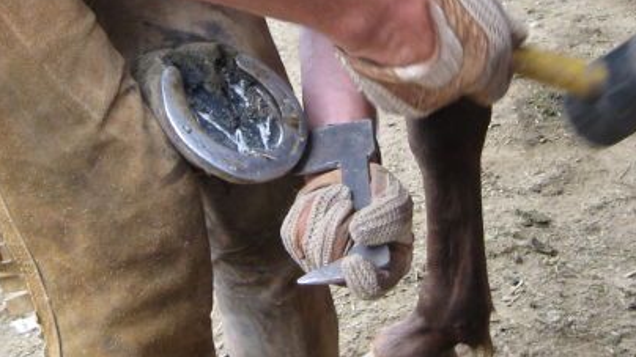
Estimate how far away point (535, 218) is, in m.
2.414
